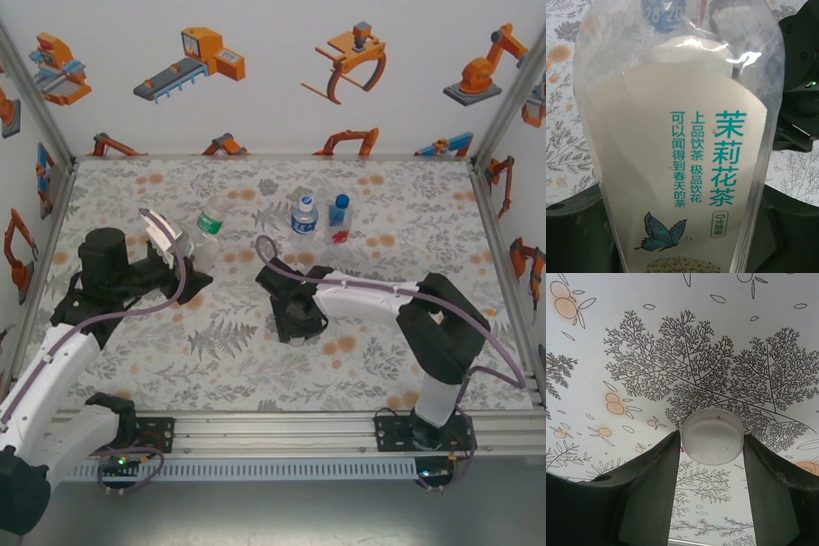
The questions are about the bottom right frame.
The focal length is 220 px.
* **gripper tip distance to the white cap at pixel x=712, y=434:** 15 millimeters
